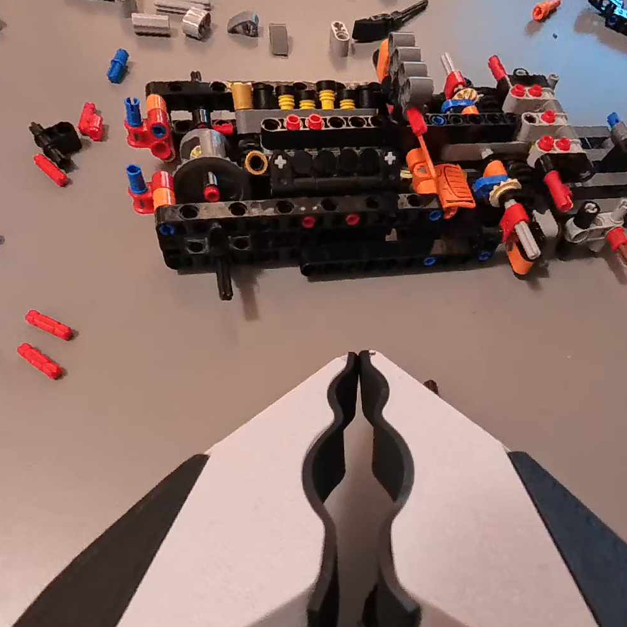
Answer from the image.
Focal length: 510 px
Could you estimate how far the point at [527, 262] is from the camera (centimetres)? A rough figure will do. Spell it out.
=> Twenty-one centimetres.
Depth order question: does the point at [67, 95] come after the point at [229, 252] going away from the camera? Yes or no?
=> Yes.
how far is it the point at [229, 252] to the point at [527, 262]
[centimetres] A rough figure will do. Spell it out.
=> Twelve centimetres.
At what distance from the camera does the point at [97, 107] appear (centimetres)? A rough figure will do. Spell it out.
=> Twenty-five centimetres.
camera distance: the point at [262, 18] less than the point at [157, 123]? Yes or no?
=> No.
